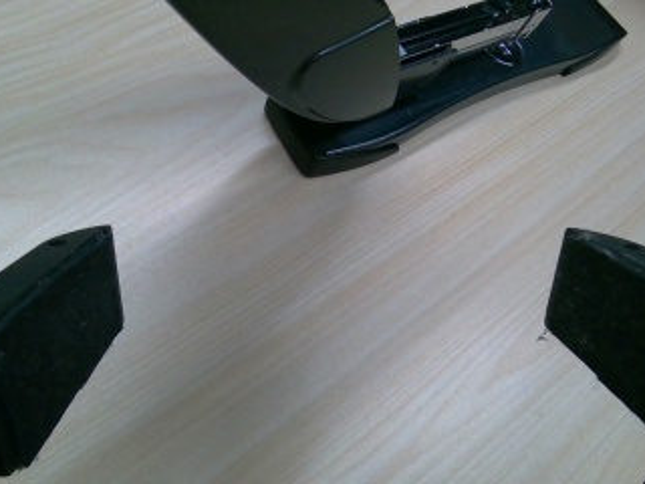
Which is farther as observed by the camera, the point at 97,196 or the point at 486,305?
the point at 486,305

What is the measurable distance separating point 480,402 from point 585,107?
188 millimetres

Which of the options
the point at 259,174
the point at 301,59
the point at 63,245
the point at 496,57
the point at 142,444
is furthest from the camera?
the point at 496,57

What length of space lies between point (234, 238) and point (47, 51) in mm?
129

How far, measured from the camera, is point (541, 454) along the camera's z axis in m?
0.178

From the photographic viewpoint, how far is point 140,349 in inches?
6.29

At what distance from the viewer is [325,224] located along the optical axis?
0.196 m

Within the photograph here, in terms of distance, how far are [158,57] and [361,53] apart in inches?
4.90

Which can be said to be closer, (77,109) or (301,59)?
(301,59)

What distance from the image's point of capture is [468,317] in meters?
0.194

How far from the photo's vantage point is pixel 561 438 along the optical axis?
183 mm

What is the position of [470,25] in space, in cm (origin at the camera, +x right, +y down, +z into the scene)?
(6.8, -9.9, 20.2)

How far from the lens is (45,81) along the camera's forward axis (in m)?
0.193

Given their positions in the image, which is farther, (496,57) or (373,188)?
(496,57)

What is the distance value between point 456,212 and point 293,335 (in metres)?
0.100

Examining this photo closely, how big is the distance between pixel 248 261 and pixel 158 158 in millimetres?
62

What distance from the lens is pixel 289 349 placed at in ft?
0.564

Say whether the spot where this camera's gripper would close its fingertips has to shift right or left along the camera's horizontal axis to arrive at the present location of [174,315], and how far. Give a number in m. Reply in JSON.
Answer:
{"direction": "left", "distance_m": 0.063}

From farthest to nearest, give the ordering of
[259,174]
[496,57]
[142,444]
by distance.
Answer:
[496,57], [259,174], [142,444]

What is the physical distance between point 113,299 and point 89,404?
0.084 m

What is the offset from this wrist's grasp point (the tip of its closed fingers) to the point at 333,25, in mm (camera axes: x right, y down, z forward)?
(-2, -61, 7)

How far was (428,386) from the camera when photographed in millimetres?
179

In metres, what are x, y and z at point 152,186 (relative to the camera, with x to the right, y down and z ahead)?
(-0.073, -0.024, 0.185)

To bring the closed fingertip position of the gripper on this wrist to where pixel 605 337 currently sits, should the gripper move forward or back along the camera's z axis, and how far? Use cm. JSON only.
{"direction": "back", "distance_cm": 3.1}

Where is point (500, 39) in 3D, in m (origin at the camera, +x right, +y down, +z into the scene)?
(0.088, -0.100, 0.219)

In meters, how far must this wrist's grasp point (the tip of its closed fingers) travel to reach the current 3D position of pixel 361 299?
0.079

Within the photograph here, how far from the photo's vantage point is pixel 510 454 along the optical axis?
176mm
